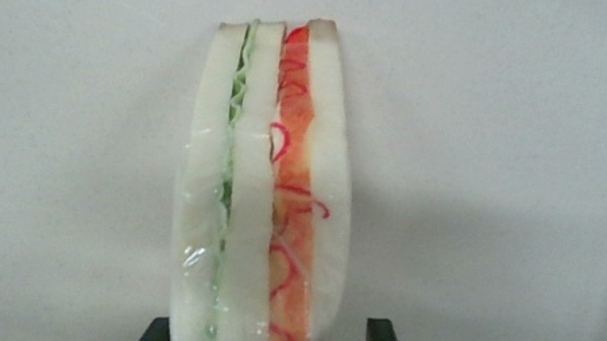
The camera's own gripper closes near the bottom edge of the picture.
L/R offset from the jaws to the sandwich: 0.1 cm left
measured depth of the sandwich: 13.4 cm
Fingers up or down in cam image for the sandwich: Up
